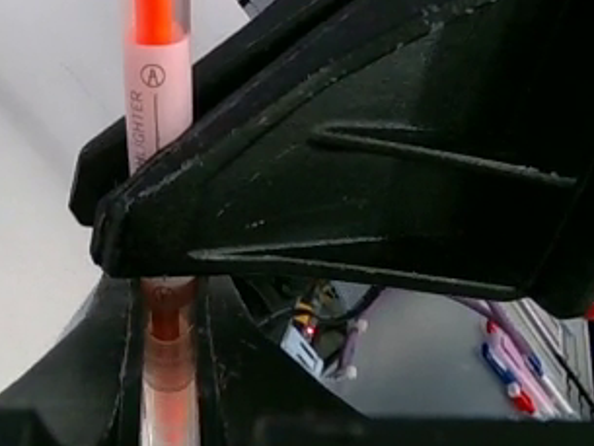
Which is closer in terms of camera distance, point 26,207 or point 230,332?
point 230,332

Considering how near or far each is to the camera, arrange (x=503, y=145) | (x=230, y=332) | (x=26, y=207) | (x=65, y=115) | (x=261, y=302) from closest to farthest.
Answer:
(x=230, y=332), (x=503, y=145), (x=26, y=207), (x=65, y=115), (x=261, y=302)

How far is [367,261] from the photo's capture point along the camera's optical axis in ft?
0.43

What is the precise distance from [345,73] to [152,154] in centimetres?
3.1

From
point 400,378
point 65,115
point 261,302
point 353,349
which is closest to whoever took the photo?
point 65,115

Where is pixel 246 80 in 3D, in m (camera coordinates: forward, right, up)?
(0.121, -0.008, 0.023)

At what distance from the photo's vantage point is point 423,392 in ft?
2.13

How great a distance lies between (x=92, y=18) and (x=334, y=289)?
26.9 cm

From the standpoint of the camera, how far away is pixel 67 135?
42.0 cm

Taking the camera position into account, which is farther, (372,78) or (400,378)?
(400,378)

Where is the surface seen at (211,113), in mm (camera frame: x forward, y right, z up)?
(115, -13, 17)

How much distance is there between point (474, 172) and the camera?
5.09 inches

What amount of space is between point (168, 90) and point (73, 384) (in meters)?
0.04

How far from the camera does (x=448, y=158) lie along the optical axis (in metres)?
0.12

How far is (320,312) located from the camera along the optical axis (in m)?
0.57

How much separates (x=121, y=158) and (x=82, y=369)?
0.125 feet

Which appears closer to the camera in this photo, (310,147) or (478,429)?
(478,429)

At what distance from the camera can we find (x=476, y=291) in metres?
0.14

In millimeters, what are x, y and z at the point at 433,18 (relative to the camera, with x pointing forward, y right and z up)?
(108, 19, 29)

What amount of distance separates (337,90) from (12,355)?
27.8cm

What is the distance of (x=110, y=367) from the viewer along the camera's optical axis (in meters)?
0.09

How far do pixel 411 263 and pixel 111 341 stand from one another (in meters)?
0.06

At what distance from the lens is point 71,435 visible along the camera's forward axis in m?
0.07
